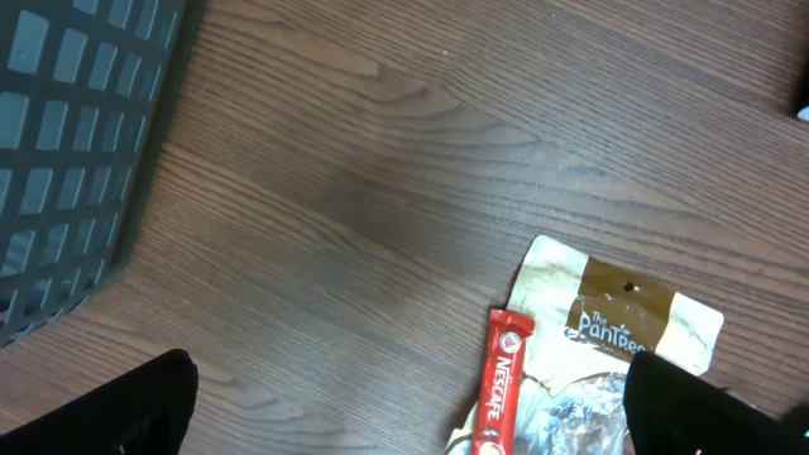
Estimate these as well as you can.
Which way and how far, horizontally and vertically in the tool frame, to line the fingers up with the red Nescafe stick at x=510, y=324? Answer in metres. 0.078m right / 0.129m down
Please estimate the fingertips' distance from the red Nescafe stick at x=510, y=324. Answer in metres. About 0.231m
